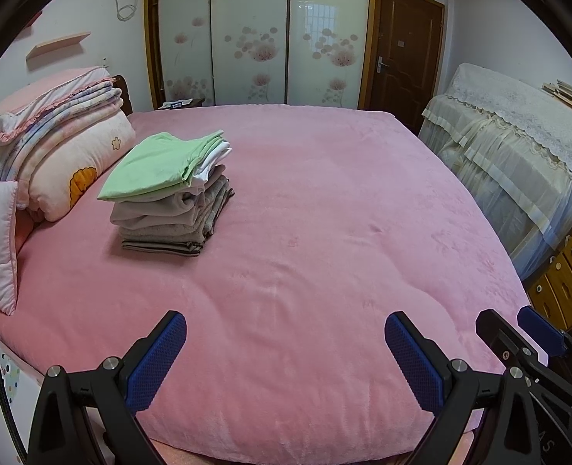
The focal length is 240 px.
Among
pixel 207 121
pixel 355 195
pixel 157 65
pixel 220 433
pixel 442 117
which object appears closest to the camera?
pixel 220 433

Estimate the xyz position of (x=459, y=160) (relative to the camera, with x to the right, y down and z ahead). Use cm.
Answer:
(114.7, -49.7, 121.8)

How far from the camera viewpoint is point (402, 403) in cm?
25.9

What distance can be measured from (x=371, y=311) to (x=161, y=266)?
1.418 ft

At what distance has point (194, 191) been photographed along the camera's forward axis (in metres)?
0.41

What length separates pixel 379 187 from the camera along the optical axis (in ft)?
2.25

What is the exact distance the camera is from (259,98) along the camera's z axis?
6.624 feet

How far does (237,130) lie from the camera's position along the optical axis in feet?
3.49

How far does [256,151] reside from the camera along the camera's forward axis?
86.5 cm

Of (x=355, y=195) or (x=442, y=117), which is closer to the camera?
(x=355, y=195)

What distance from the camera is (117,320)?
347mm

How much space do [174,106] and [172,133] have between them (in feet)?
2.82

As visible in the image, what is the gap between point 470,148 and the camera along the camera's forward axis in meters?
1.09

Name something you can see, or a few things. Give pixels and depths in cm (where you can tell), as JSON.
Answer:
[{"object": "wardrobe", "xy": [253, 46], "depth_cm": 165.1}, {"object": "pink bed", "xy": [303, 255], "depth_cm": 48.3}, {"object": "door", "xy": [404, 54]}]

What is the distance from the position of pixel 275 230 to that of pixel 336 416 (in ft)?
1.30

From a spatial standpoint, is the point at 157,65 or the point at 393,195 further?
the point at 157,65

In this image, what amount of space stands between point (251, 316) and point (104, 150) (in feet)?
2.98

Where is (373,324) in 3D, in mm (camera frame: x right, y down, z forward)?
(152, 156, 366)
